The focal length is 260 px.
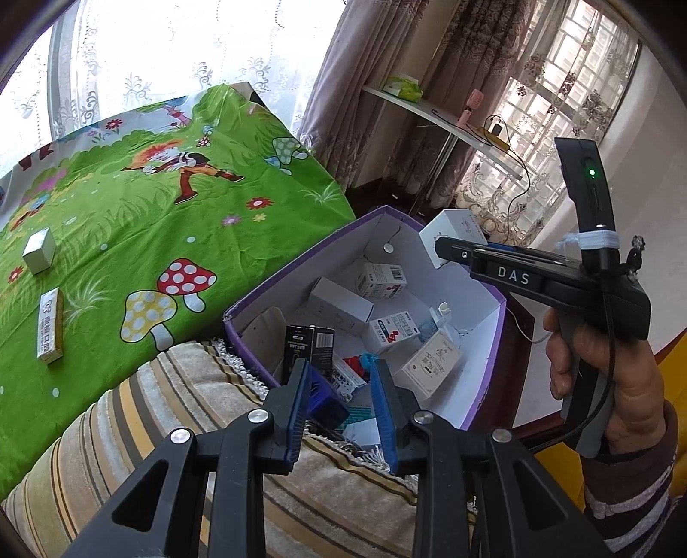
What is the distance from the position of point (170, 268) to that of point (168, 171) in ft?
0.74

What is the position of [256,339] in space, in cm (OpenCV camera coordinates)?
(-8.9, 4.6, 27.3)

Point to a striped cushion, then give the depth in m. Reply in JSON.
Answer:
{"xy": [136, 418], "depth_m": 0.110}

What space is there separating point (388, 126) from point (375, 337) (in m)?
1.32

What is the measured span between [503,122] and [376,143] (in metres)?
0.71

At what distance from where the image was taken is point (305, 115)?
875 millimetres

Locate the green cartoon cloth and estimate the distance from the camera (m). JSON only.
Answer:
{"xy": [150, 214], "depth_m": 0.270}

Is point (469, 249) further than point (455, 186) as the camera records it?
No

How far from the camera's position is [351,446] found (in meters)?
0.16

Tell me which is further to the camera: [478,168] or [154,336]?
[478,168]

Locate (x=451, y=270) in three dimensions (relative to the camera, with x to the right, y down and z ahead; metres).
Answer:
(0.176, -0.042, 0.388)

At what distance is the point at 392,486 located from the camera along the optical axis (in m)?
0.11

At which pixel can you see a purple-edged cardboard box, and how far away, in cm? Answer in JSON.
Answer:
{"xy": [490, 301], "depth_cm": 36.4}

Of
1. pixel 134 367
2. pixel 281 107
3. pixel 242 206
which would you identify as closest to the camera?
pixel 134 367

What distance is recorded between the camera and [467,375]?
0.31 metres

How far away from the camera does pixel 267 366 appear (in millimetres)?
274

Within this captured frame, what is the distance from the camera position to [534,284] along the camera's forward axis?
114 millimetres

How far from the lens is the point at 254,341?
0.27m

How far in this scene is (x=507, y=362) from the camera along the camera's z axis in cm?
106.0

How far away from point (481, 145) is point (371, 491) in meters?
0.96
